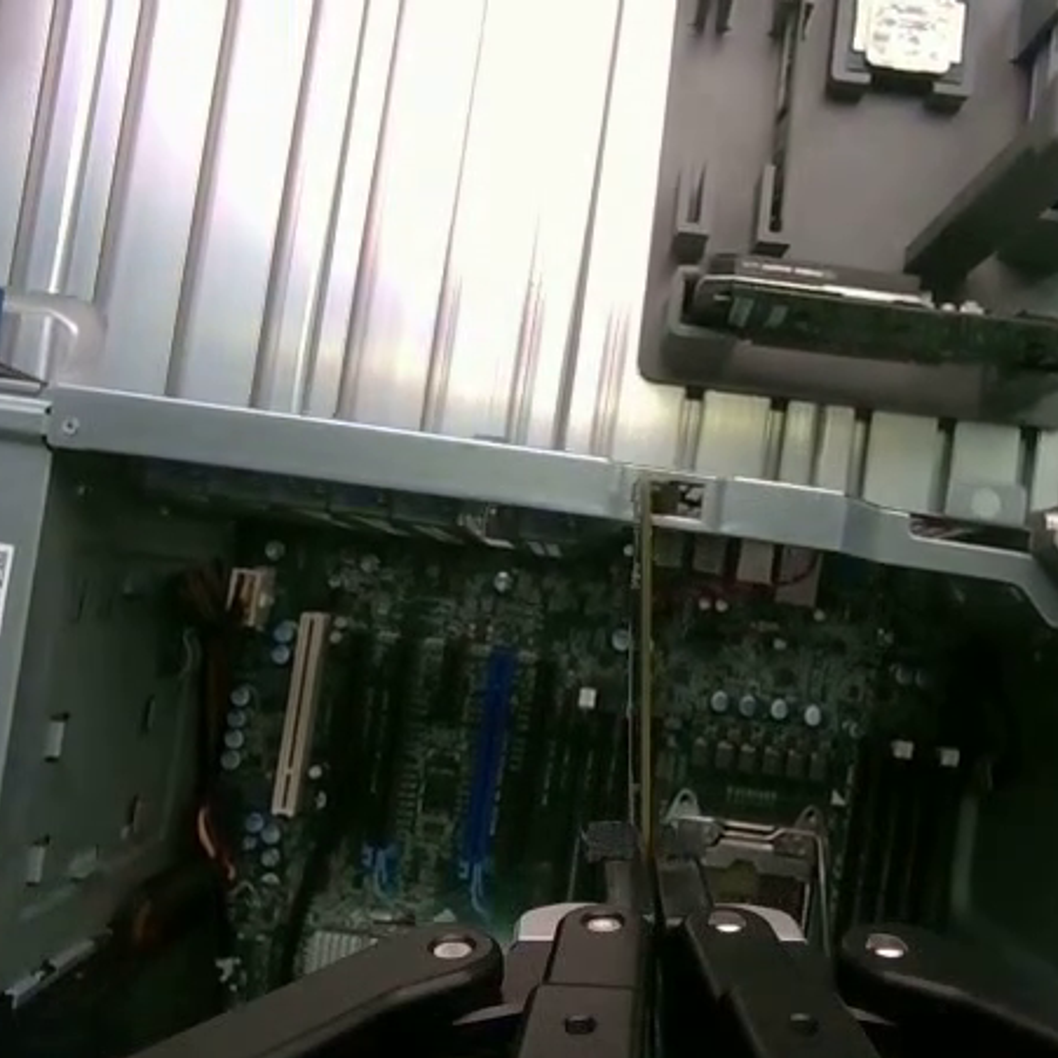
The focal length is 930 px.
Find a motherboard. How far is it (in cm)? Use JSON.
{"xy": [432, 721], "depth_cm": 40.1}
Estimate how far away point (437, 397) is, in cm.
42.5
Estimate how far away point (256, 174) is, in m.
0.43
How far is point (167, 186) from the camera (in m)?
0.43
